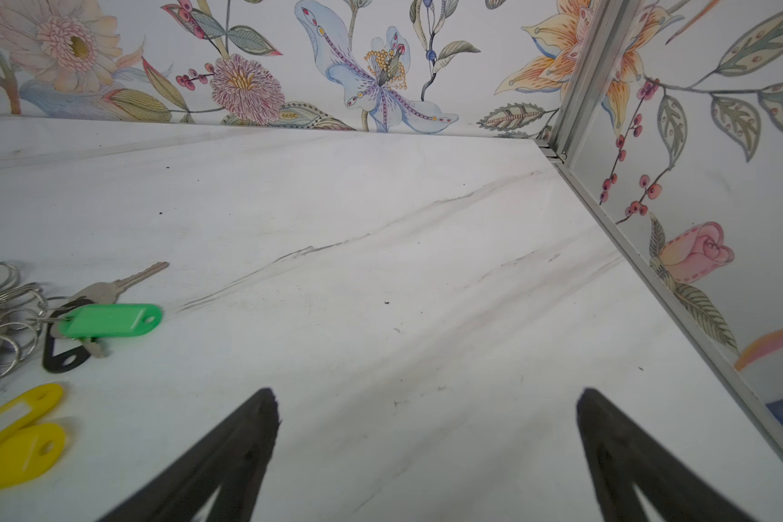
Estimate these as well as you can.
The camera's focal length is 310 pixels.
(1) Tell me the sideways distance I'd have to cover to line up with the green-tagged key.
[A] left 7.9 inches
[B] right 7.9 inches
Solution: [A] left 7.9 inches
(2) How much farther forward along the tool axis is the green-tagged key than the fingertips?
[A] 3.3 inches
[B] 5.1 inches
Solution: [A] 3.3 inches
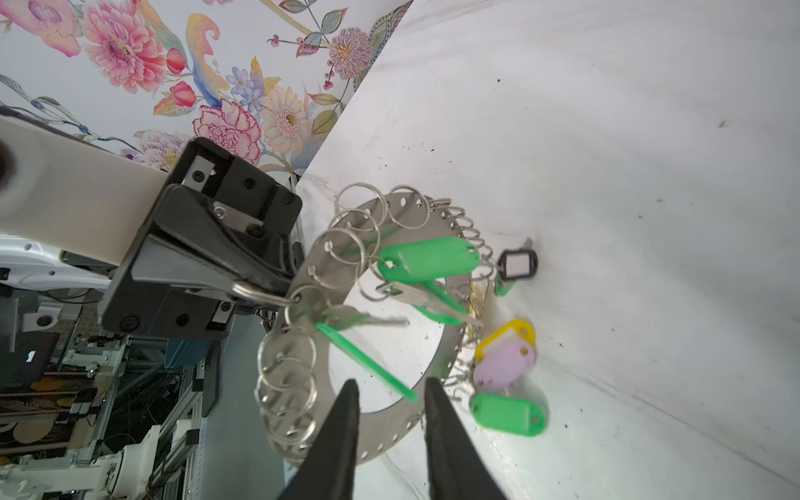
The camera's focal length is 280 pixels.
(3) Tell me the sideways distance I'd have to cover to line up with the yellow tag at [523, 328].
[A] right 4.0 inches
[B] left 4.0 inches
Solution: [A] right 4.0 inches
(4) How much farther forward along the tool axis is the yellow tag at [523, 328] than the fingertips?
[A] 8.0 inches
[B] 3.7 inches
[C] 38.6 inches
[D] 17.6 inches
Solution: [B] 3.7 inches
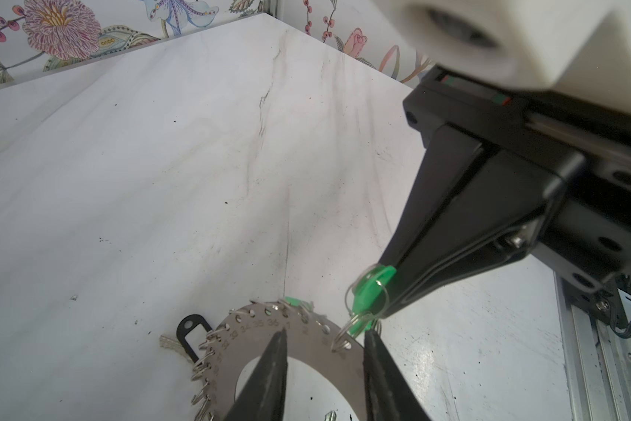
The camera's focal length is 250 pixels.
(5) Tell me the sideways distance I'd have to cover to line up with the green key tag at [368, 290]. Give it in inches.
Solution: Right 0.7 inches.
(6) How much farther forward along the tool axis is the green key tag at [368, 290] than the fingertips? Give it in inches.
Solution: 0.5 inches.
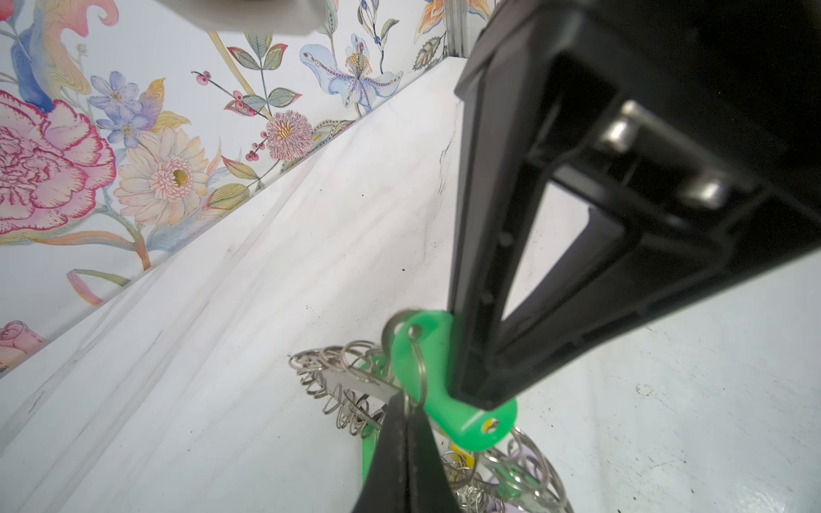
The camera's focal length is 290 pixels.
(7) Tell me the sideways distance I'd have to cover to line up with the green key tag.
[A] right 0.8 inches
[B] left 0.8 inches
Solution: [A] right 0.8 inches
